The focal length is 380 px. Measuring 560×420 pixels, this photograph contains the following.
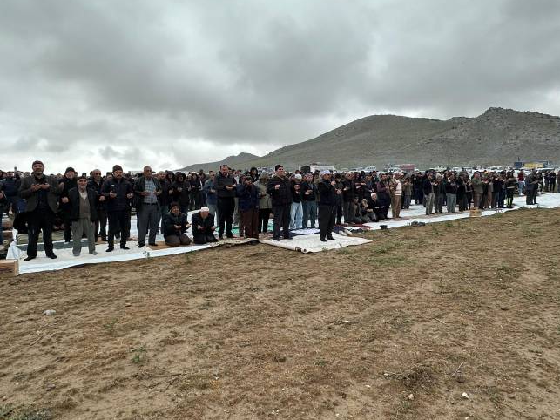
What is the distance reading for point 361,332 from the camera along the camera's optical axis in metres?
4.98

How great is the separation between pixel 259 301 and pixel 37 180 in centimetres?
633

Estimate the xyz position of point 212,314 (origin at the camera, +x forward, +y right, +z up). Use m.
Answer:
(5.69, -0.96, -1.52)

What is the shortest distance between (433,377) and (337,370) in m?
0.98

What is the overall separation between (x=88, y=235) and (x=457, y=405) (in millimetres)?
8808

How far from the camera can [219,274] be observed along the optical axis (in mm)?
7839

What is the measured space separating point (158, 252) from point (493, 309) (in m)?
7.76

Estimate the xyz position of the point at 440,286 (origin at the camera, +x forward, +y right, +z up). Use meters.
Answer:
(6.78, 2.90, -1.38)

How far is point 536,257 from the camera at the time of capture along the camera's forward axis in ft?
28.9

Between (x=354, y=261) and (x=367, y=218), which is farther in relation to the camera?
(x=367, y=218)

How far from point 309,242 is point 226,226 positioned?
9.79 ft

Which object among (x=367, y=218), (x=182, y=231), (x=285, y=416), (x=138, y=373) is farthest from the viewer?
(x=367, y=218)

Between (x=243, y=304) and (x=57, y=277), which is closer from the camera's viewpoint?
(x=243, y=304)

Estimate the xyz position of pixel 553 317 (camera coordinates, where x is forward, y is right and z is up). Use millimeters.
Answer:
(5383, 3963, -1560)

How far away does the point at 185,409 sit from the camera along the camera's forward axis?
3.46 meters

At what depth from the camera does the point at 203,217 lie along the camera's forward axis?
11266 mm

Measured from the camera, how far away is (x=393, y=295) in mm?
6334

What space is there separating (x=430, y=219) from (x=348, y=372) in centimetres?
1333

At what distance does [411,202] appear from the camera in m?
22.1

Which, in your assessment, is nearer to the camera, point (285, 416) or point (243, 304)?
point (285, 416)

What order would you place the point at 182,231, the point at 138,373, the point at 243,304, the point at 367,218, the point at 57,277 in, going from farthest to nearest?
the point at 367,218
the point at 182,231
the point at 57,277
the point at 243,304
the point at 138,373

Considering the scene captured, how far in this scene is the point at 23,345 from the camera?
486 centimetres

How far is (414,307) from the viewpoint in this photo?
5.83 meters
